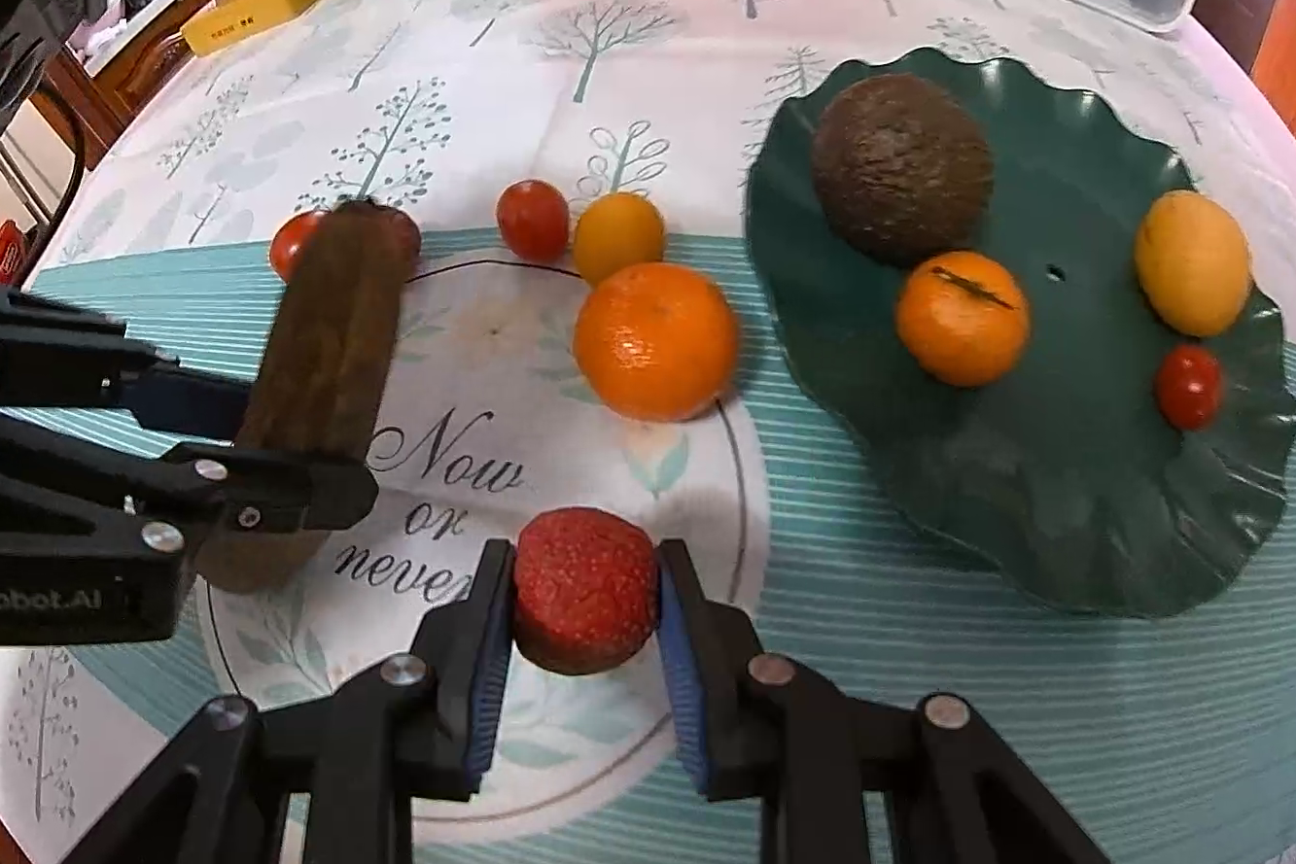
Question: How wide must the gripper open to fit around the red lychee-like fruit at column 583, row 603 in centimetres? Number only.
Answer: 2.6

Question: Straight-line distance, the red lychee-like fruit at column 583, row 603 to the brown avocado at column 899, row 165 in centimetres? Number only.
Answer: 13.9

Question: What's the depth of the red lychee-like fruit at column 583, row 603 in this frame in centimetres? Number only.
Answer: 9.8

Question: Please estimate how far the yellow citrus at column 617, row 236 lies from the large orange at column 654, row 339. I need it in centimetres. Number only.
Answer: 4.8

